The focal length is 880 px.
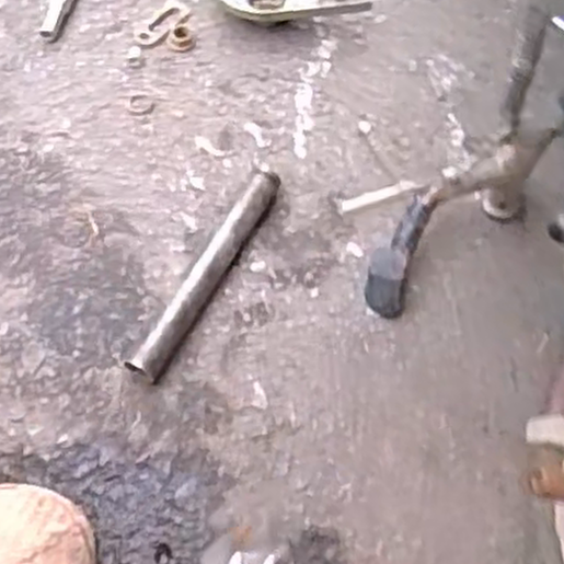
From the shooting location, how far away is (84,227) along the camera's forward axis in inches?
28.11

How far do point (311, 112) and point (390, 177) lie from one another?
9.6cm

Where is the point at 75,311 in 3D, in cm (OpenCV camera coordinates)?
(-16.2, 2.4, 68.2)

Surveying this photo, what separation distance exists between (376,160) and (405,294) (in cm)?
12.7

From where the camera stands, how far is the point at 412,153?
753 millimetres

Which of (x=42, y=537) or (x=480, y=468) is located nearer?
(x=42, y=537)

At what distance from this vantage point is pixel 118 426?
0.64 metres

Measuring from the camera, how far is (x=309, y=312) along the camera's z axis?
689mm

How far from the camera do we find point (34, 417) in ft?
2.12

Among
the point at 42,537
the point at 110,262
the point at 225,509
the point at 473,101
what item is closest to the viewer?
the point at 42,537

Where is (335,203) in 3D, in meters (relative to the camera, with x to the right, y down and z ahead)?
(0.044, -0.066, 0.734)

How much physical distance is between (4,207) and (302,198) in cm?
25.2

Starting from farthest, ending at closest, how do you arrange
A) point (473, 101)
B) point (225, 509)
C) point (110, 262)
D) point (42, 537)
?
point (473, 101)
point (110, 262)
point (225, 509)
point (42, 537)

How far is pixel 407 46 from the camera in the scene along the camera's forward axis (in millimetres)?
813

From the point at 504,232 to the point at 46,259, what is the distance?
368 mm

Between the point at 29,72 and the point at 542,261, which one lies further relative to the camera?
the point at 29,72

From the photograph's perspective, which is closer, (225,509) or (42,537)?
(42,537)

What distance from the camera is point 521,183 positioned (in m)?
0.71

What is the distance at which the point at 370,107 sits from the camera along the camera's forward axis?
2.556 feet

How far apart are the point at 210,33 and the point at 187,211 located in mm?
196

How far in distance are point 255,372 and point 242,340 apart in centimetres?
2.8

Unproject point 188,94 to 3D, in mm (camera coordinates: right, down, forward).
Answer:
(-83, -169, 776)

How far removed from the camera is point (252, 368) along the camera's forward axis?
66.6cm
